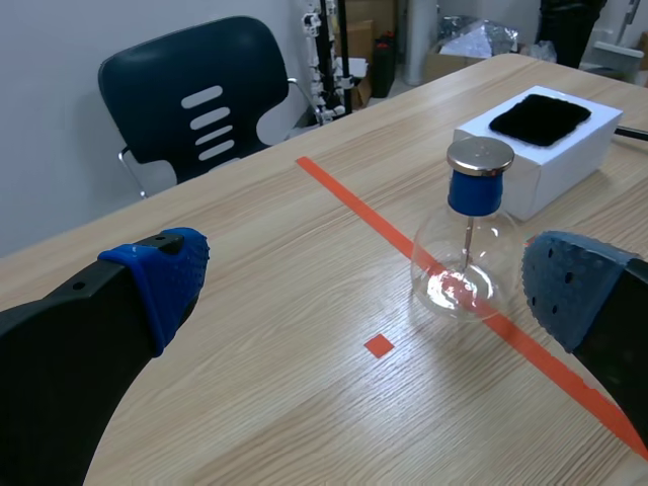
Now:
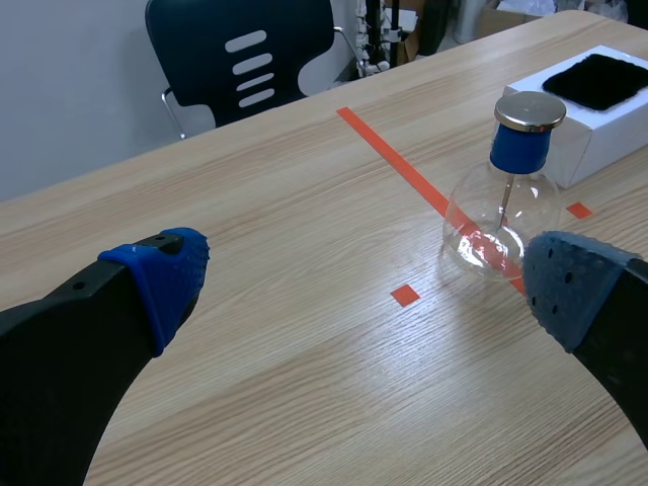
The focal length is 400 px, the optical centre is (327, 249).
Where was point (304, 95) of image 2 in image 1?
[264, 144]
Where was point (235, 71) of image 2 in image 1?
[193, 126]
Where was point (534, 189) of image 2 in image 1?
[494, 229]
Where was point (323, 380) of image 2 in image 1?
[301, 448]
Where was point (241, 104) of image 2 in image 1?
[201, 158]
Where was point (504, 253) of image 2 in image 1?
[474, 292]
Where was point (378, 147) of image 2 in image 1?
[339, 194]
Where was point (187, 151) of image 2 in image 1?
[148, 211]
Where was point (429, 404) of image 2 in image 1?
[416, 463]
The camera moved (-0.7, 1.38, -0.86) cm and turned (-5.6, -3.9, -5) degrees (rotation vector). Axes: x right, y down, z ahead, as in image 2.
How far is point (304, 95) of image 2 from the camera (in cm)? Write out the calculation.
Match in image 1: (264, 144)
Lens distortion: small
Without the rotation = (264, 144) rotated by (5.6, 3.9, 5) degrees = (301, 98)
Parallax in x = 301 - 304 = -3 px, too small to triangulate
Depth ~ 117.1 cm
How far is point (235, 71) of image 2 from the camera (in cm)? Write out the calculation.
Match in image 1: (193, 126)
Lens distortion: small
Without the rotation = (193, 126) rotated by (5.6, 3.9, 5) degrees = (231, 74)
Parallax in x = 231 - 235 = -4 px, too small to triangulate
Depth ~ 98.7 cm
